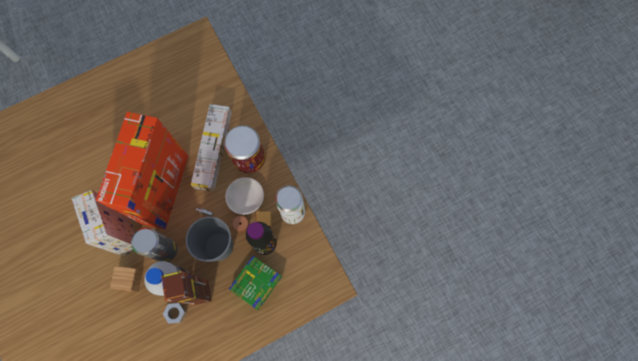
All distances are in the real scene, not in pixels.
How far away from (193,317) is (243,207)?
0.25m

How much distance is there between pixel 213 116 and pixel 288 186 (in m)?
0.28

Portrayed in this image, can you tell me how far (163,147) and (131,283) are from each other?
28.7cm

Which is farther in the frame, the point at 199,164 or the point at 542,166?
the point at 542,166

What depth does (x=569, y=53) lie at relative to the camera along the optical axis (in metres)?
1.88

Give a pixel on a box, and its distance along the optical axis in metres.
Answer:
[211,148], 1.115 metres

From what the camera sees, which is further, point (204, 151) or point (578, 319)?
point (578, 319)

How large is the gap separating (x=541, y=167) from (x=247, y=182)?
1.14m

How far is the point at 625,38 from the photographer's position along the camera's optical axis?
1.90 m

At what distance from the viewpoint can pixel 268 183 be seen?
1.13 meters

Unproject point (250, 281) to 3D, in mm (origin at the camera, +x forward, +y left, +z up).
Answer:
(1043, 140, -208)

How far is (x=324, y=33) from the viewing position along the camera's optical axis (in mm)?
1920

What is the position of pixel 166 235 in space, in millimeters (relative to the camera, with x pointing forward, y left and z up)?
(1100, 331, -119)

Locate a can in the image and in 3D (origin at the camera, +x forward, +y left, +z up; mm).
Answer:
[153, 245], at (959, 313, -123)

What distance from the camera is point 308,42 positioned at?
1.91m

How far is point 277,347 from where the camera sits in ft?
5.30

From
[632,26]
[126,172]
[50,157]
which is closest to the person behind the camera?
[126,172]

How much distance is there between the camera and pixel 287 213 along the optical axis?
1.00 m

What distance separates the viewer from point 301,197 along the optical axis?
0.98 meters
